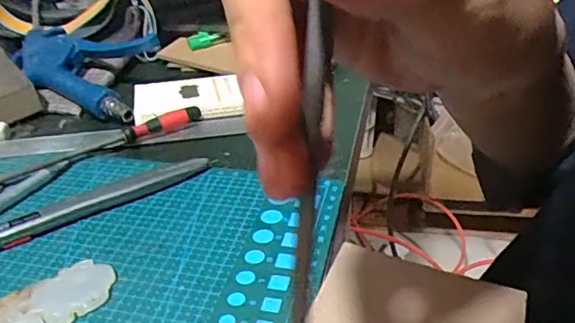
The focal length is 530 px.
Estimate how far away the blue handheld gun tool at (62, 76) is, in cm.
46.4
